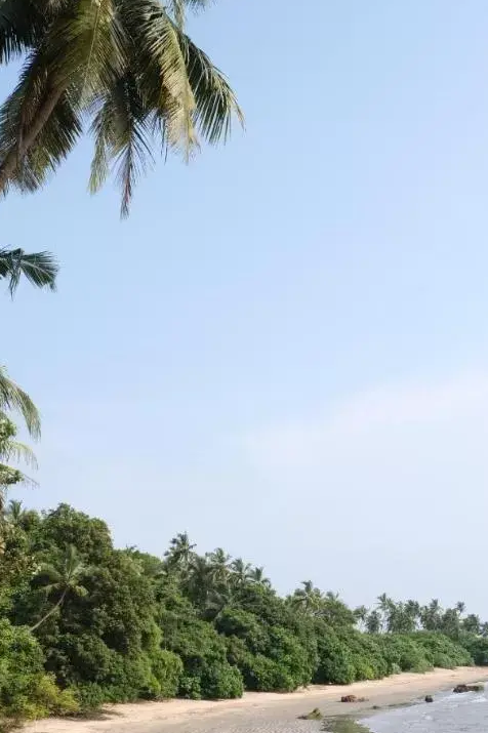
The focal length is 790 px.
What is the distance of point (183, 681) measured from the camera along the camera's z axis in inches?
1854

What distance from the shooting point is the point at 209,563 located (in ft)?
210

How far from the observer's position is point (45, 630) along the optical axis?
124ft

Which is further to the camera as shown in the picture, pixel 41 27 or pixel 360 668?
pixel 360 668

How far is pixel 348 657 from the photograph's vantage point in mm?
70263

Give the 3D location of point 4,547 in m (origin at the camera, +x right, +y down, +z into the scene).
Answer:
(-4.54, 3.47, 15.18)

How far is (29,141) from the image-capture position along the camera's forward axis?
11202mm

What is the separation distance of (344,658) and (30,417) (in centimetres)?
6145

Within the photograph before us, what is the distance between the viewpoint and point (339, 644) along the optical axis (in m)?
69.9

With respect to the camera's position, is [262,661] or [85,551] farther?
[262,661]

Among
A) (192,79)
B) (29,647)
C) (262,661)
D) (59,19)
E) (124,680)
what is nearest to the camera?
(59,19)

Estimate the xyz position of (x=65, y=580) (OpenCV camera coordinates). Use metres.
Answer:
(-8.55, 10.32, 37.97)

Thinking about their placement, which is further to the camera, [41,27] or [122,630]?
[122,630]

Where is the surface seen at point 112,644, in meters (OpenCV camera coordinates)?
(-6.63, 14.03, 39.47)

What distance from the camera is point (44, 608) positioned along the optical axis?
125ft

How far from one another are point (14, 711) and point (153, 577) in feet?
61.3

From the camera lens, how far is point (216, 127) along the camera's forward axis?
1373cm

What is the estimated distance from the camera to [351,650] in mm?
74829

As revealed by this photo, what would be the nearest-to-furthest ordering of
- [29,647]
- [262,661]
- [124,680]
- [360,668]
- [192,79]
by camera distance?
[192,79], [29,647], [124,680], [262,661], [360,668]

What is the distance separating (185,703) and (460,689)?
109 feet

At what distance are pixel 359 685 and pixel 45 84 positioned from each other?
2780 inches

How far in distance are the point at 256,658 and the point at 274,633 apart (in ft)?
11.7

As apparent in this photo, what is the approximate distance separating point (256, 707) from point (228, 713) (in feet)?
14.1
